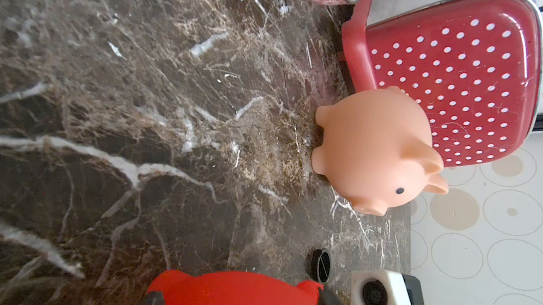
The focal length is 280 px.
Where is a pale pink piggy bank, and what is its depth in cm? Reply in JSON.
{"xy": [379, 162], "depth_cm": 24.6}
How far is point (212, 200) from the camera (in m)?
0.181
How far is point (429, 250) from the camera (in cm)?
74.1
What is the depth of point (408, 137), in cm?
24.2
